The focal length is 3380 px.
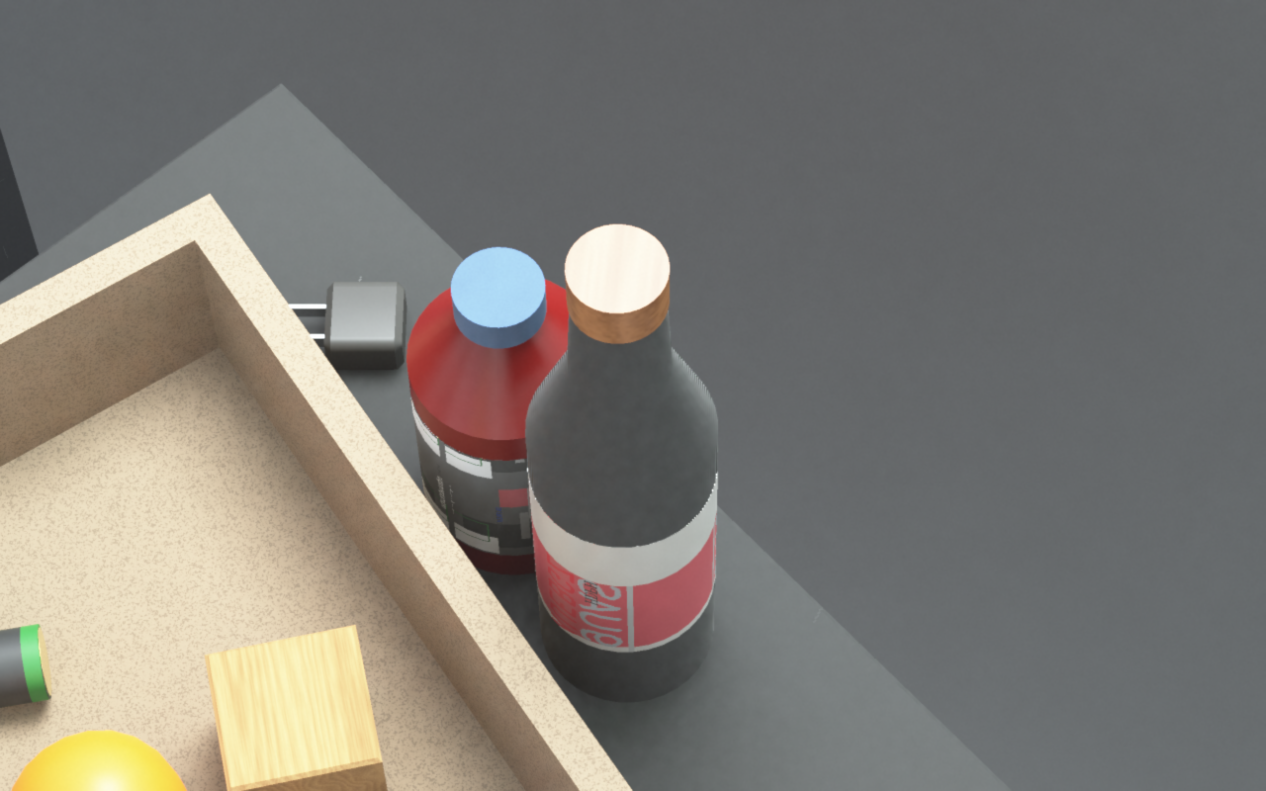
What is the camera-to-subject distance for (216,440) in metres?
1.202

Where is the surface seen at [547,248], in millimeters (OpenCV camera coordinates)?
(-54, -93, 2132)

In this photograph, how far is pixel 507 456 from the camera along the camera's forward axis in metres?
1.103

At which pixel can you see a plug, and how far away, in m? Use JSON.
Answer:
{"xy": [361, 324], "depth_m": 1.206}

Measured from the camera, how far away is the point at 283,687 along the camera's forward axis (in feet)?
3.602

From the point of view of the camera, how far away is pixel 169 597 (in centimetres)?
117.1

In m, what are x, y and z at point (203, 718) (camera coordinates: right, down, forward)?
(-0.146, 0.110, 1.148)

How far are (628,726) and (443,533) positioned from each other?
0.334ft

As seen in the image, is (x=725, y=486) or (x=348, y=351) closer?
(x=348, y=351)

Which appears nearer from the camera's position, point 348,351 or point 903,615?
point 348,351

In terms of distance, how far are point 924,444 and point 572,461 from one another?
3.450 ft

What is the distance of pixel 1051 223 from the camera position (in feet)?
7.011

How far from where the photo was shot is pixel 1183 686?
197.6 centimetres

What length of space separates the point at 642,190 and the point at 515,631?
3.578 feet

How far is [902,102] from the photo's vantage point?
2185 millimetres

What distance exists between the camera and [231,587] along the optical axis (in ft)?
3.847

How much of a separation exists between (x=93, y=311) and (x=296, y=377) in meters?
0.080

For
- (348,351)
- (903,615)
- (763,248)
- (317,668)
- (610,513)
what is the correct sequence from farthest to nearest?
(763,248), (903,615), (348,351), (317,668), (610,513)
